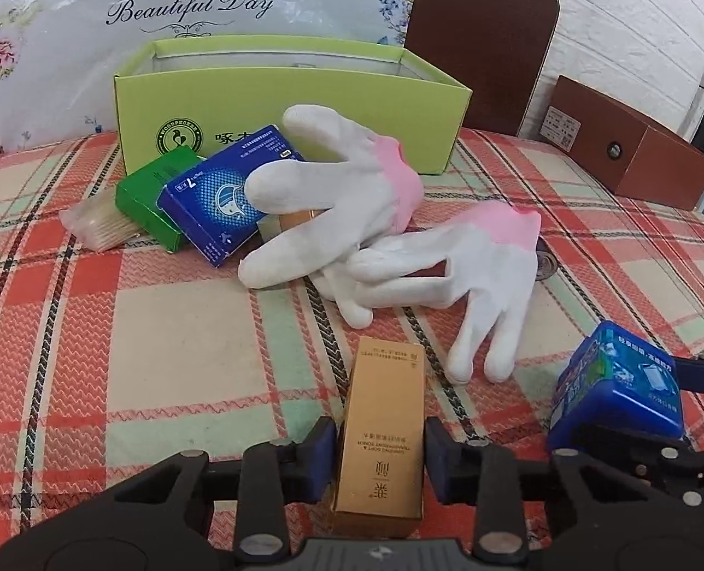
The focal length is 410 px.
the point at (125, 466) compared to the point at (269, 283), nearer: The point at (125, 466).
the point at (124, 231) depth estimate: 230 mm.
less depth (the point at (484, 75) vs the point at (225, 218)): The point at (225, 218).
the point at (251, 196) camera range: 166 mm.
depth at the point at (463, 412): 182 mm.
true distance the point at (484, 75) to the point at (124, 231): 456 mm.
